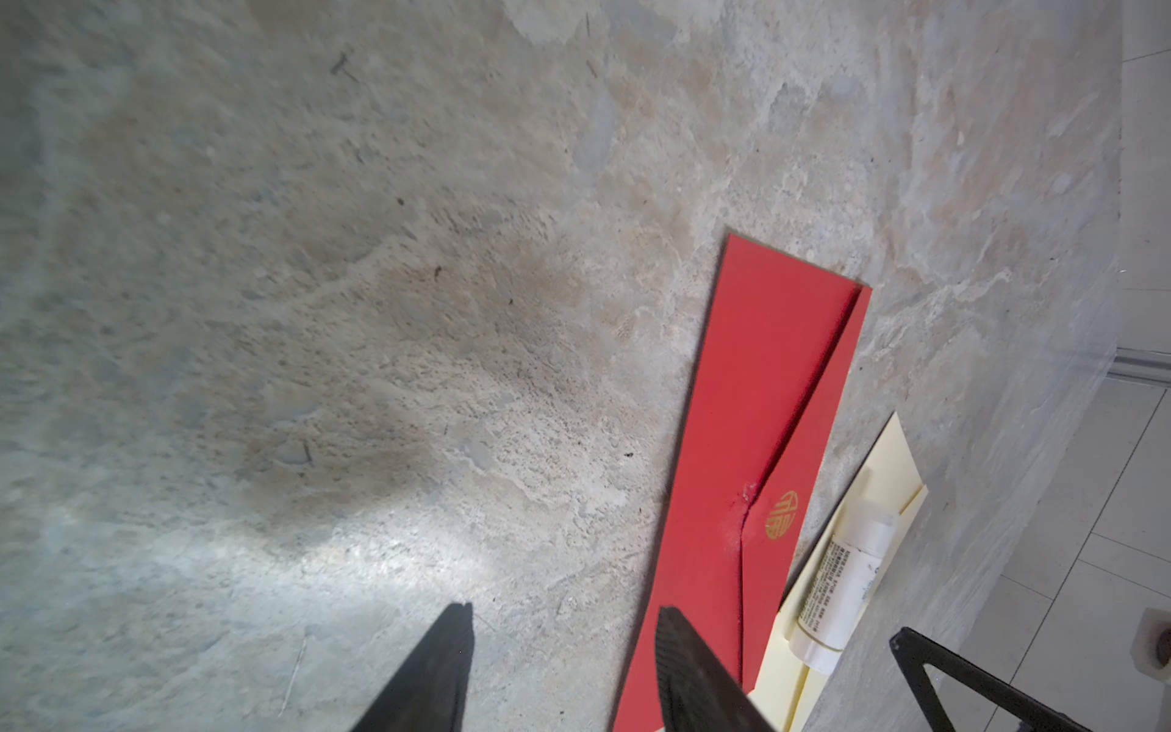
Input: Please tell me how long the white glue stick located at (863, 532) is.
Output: 11.0 cm.
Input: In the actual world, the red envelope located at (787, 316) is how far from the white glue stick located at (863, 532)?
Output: 16.3 cm.
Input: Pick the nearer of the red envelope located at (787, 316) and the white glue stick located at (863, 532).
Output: The red envelope.
